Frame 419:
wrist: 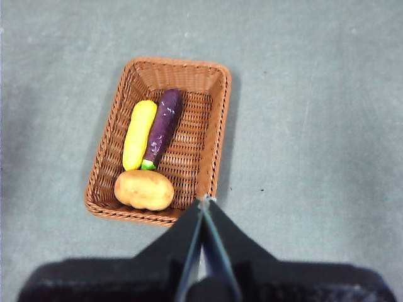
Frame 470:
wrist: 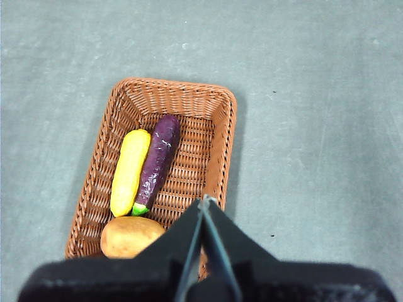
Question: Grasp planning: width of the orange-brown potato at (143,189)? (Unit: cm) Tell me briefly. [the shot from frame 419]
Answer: About 5.9 centimetres.

